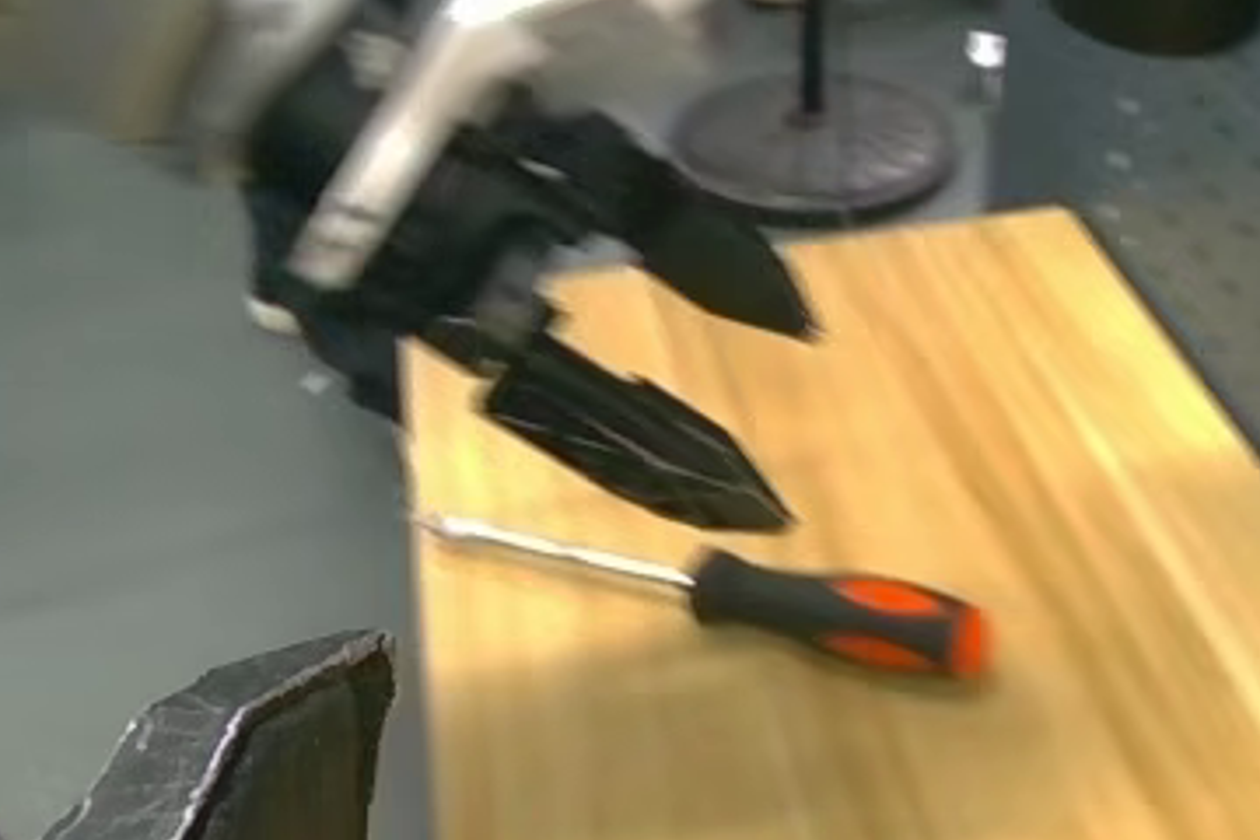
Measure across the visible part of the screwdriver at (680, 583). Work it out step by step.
Physical size ~ 17.6 cm
Endpoints: (433, 534), (989, 645)
Size in the image = sqrt((989 - 433)**2 + (645 - 534)**2) = 567 px
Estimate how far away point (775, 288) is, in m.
0.369
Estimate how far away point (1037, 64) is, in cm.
61.0
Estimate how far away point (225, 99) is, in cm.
29.7
